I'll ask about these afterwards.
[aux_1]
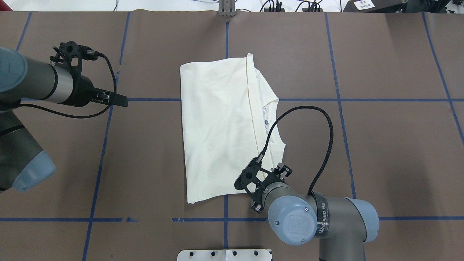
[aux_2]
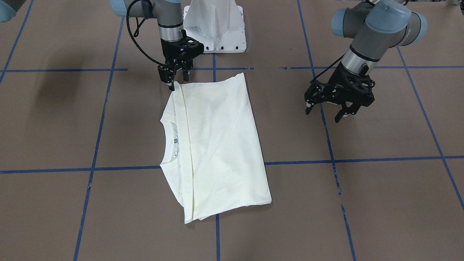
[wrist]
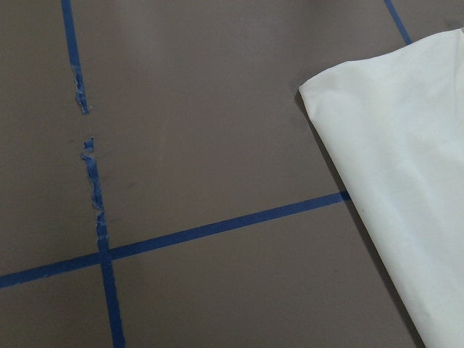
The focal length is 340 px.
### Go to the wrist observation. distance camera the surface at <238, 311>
297 mm

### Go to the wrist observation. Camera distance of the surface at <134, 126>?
342 mm

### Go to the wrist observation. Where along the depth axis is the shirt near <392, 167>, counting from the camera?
353 mm

